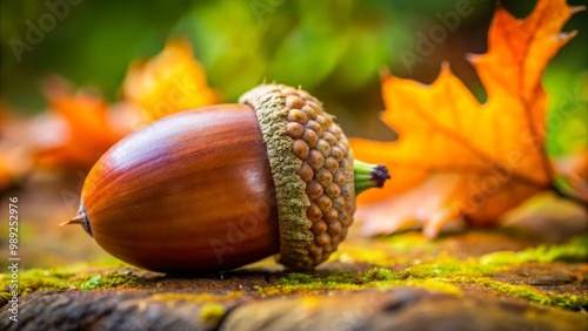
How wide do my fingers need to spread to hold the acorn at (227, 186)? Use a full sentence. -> The width across the acorn at (227, 186) works out to 17mm.
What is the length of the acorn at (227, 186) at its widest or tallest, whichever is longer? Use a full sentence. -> The longest measurement of the acorn at (227, 186) is around 34mm.
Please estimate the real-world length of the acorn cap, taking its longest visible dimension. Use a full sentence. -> The overall length of the acorn cap works out to 19mm.
